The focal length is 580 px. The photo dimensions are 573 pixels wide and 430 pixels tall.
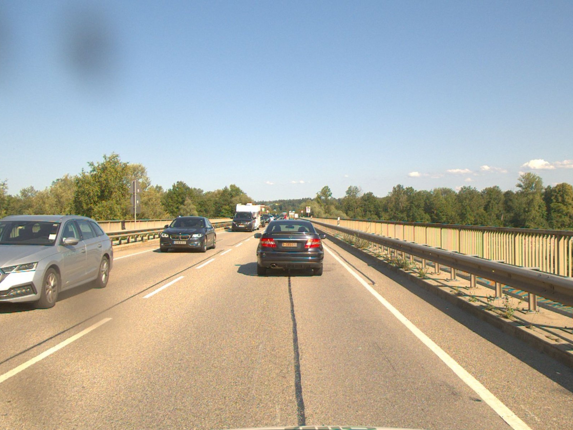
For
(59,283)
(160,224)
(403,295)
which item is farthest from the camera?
(160,224)

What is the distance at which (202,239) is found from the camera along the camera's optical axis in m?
24.0

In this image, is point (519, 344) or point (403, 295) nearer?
point (519, 344)

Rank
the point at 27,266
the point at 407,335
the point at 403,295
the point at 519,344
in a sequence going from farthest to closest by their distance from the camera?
the point at 403,295
the point at 27,266
the point at 407,335
the point at 519,344

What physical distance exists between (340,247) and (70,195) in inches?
1096

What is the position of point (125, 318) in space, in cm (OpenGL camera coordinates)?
(-248, -152, -899)

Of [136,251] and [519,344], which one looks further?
[136,251]

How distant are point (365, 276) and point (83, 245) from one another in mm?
7456

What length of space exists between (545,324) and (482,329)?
875 mm

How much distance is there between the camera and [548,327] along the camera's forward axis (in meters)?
7.17

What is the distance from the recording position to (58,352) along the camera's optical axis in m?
6.78

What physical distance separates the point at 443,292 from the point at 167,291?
5.59 m

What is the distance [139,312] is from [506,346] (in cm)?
572

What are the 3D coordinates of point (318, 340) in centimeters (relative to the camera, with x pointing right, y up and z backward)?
(40, -151, -728)

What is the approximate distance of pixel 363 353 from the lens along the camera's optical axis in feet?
21.8

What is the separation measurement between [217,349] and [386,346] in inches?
79.3

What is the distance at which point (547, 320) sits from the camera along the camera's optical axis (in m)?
7.69

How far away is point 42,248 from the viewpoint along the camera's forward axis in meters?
10.1

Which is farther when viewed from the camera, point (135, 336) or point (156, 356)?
point (135, 336)

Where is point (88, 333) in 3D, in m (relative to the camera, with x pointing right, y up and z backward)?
(-2.67, -1.51, -7.86)

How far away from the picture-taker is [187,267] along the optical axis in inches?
718

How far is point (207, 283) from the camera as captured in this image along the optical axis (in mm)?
13774

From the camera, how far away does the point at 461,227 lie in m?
15.2
